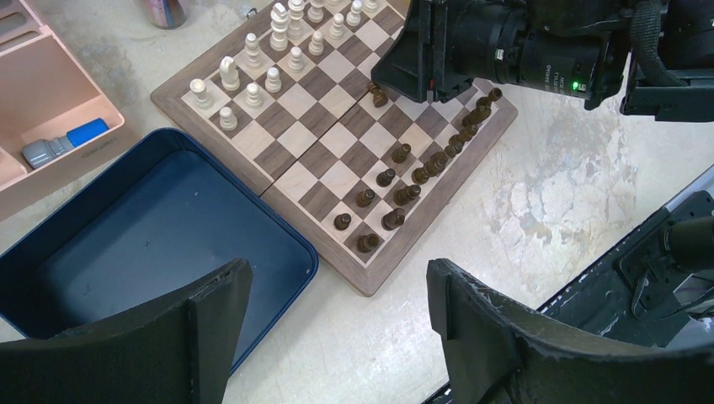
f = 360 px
How much approach distance remains between the fingertips and the dark pawn @ [392, 220]? Tell me briefly.
About 14.0 cm.

side-to-side offset of the board @ [308, 146] from fingertips
Tell me briefly.
4.6 cm left to line up with the board @ [308, 146].

How much approach distance remains between the fingertips and the board @ [308, 146]? Tell me briefly.
That'd be 20.7 cm.

How far laterally do the gripper fingers have to travel to be aligned with the dark pawn @ [392, 220]? Tell me briefly.
My estimate is 3.7 cm right.

